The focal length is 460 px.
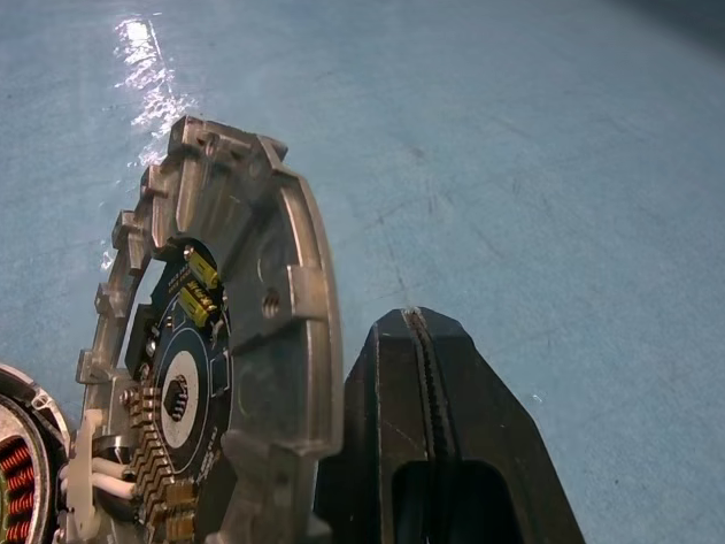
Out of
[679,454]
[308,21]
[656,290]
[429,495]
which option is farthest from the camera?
[308,21]

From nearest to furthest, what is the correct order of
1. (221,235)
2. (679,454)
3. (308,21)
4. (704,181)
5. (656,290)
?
(221,235)
(679,454)
(656,290)
(704,181)
(308,21)

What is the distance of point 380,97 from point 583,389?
204mm

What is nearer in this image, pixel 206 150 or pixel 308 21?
pixel 206 150

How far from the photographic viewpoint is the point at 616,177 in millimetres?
251

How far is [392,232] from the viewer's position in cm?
20.8

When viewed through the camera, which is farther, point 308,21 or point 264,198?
point 308,21

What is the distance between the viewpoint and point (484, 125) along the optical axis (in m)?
0.27

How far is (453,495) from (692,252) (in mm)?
216

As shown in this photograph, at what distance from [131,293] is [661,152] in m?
0.29

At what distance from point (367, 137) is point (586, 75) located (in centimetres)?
18.6

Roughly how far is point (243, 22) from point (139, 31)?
0.240 ft

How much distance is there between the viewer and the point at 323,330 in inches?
2.44

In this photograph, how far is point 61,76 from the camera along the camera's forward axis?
0.27 metres

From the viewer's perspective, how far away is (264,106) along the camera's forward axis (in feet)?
0.88

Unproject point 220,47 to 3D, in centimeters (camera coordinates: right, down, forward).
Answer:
(-9.8, -15.4, 31.0)

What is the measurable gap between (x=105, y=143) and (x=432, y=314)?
221 millimetres

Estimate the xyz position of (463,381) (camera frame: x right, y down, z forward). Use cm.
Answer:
(1.6, 1.7, 7.1)

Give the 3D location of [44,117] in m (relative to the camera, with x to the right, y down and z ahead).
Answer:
(-0.175, -0.085, 0.245)

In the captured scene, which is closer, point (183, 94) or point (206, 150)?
point (206, 150)

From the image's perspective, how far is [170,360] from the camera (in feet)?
0.36

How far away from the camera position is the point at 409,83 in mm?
296

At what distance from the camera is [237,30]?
328 mm
